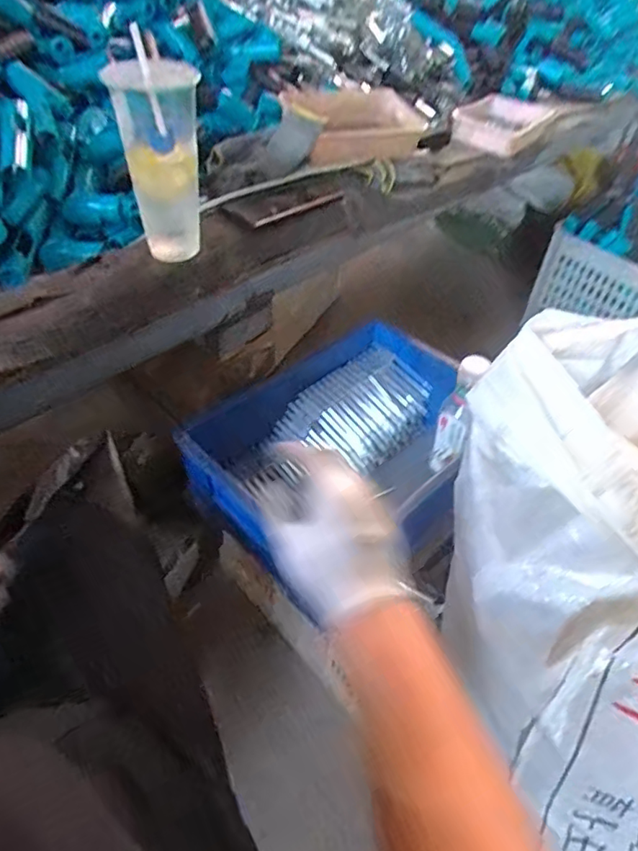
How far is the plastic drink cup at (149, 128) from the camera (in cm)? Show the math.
Edge pixels: (131, 22), (197, 254)
Actual size ≈ 24.9 cm
Size in the image = √((197 − 131)² + (254 − 22)²) = 241 px
Focal length ≈ 560 px
Distance = focal length × actual size / size in the image = 560 × 24.9 / 241 = 57.9 cm
